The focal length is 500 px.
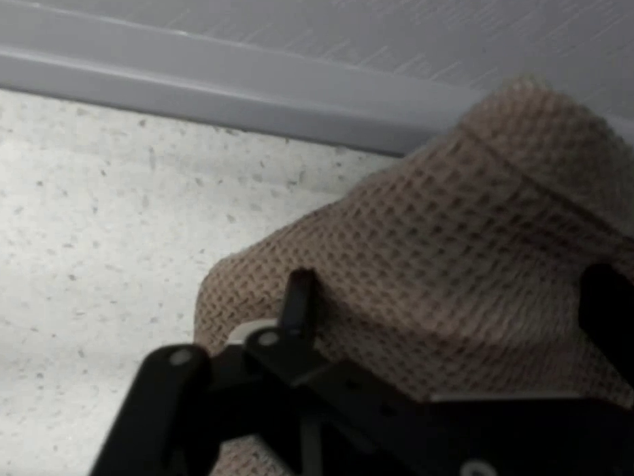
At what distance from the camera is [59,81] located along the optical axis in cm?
14.5

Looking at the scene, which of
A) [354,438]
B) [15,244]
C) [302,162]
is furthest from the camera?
[15,244]

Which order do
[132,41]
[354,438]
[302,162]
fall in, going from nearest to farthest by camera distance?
1. [354,438]
2. [132,41]
3. [302,162]

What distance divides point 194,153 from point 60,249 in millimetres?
66

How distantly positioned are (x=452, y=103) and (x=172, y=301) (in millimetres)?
129

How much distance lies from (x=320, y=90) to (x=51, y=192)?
0.103 metres

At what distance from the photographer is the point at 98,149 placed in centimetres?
17.2

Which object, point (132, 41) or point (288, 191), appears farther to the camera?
point (288, 191)

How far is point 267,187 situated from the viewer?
17.5 cm

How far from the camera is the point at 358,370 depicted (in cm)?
9.5

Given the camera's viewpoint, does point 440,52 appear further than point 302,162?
No

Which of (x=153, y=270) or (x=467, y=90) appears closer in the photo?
(x=467, y=90)

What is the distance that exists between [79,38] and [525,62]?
0.432 ft

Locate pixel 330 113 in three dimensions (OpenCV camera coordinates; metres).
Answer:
(0.004, -0.036, 0.145)

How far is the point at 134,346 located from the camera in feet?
0.702

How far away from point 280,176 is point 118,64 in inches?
2.32

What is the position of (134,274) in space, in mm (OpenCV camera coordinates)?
(-69, 14, 196)

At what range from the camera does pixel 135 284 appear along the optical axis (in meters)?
0.198

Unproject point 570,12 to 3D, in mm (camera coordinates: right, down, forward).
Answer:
(75, -66, 140)

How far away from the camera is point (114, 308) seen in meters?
0.204

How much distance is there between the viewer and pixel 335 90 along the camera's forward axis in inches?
5.80

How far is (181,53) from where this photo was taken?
0.484 feet
